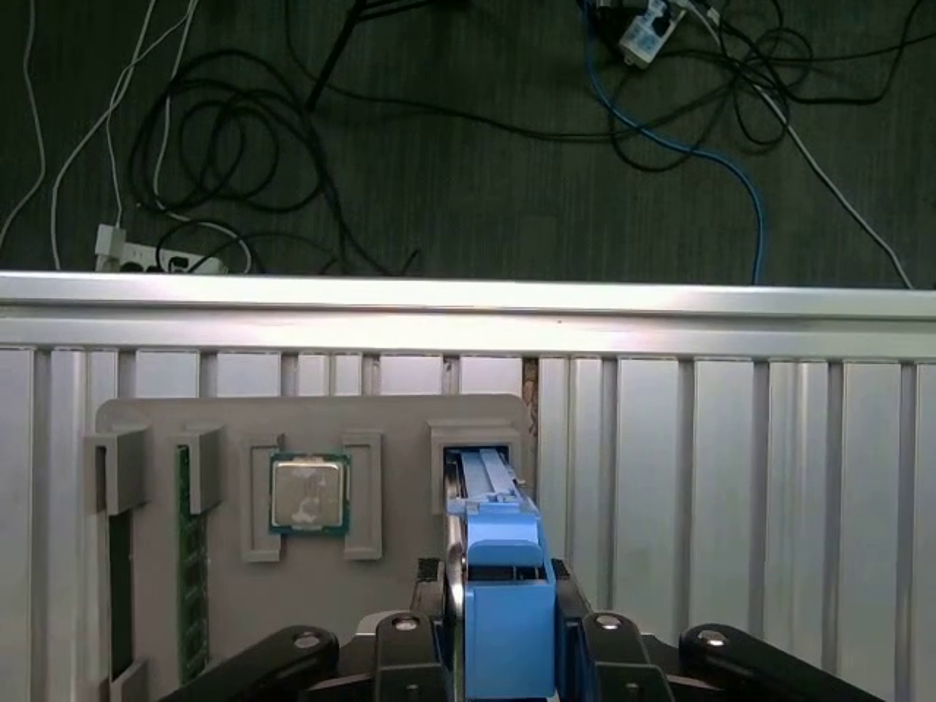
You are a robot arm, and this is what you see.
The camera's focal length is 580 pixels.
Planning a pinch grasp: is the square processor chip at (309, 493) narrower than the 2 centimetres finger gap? no
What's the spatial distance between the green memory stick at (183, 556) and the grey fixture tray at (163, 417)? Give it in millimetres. 66 millimetres
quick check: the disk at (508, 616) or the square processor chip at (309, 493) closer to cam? the disk
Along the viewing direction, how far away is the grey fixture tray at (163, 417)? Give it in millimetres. 275 millimetres
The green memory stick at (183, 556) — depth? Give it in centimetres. 25.2 centimetres
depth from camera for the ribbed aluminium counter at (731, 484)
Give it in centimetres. 29.7 centimetres
